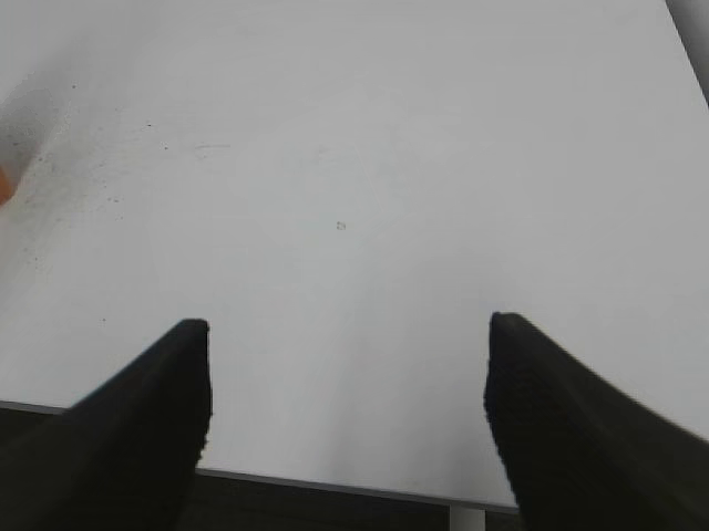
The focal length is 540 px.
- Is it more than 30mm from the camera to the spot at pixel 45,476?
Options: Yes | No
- Yes
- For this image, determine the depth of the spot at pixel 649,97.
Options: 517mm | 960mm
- 517mm
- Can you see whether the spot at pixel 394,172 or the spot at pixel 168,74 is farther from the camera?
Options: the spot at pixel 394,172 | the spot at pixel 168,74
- the spot at pixel 168,74
